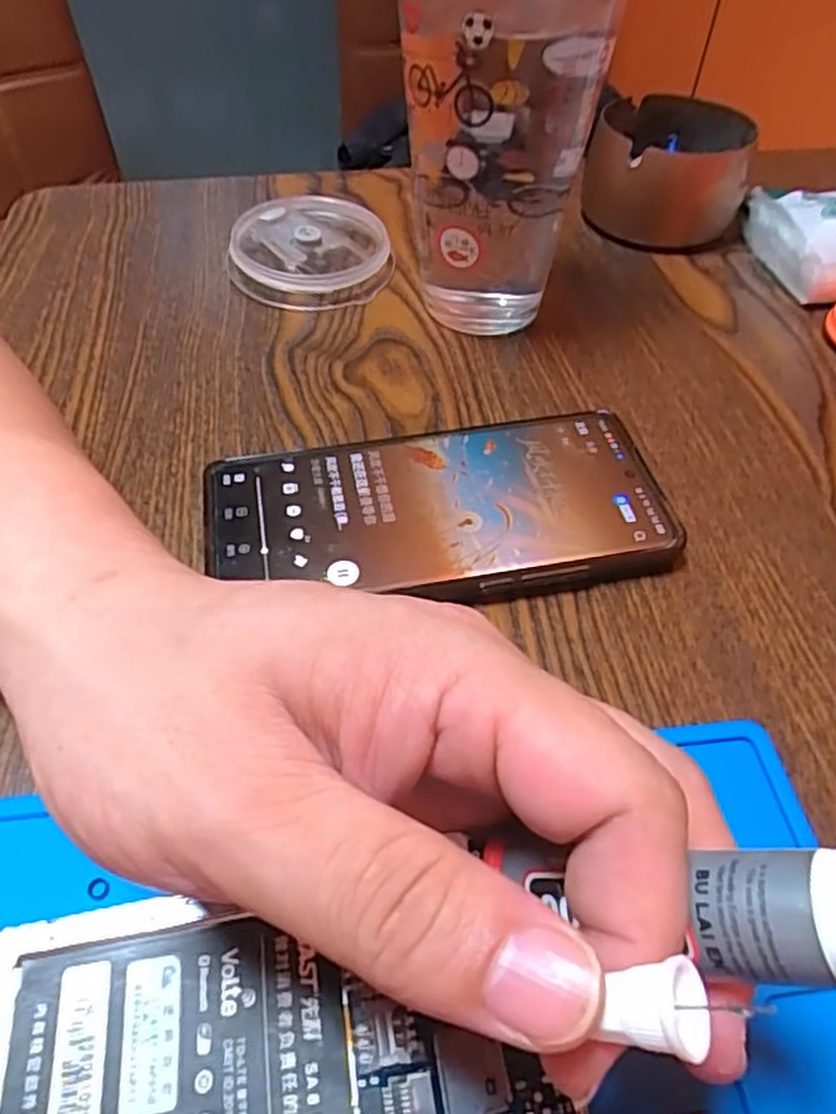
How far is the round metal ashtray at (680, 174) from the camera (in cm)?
39.9
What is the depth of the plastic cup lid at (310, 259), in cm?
37.3
